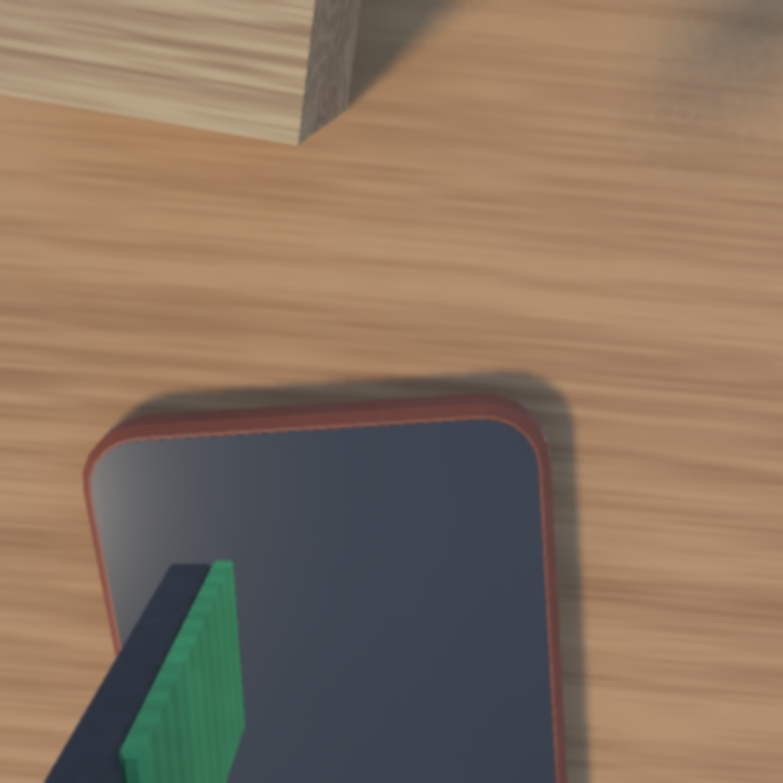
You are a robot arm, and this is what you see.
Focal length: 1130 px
In the pointing direction, the distance still to close between the jaws and point (716,462) is 0.083 meters.
For the arm to point straight at point (318,676), its up/down shift in the gripper's own frame is 0.049 meters down.
Along where the gripper points, the separation between its tips and point (318,676) is 0.076 meters.
Relative to the gripper, point (318,676) is on the left.
To grasp point (716,462), the jaws have to slide right.
